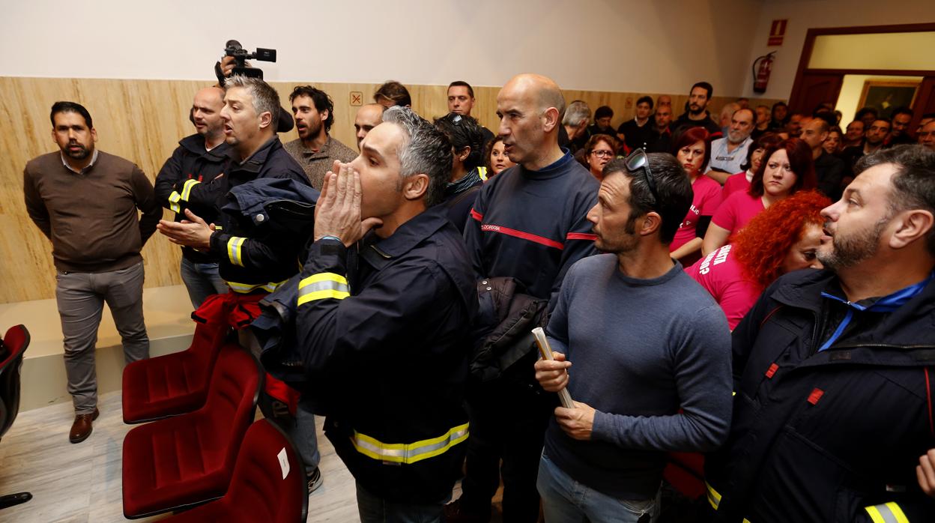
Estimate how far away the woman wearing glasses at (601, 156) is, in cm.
376.0
